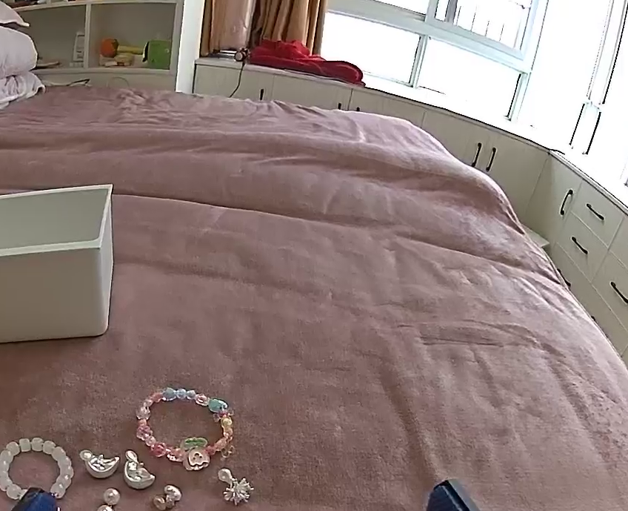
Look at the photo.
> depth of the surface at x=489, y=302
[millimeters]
~594 millimetres
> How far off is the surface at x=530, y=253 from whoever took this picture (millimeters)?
~816 millimetres
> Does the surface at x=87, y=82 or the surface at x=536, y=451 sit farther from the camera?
the surface at x=87, y=82
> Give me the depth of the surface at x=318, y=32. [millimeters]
~2287 millimetres
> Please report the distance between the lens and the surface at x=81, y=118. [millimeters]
~1146 millimetres
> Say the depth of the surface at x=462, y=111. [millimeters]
~2166 millimetres
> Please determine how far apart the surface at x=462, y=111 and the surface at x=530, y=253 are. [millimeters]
~1574 millimetres
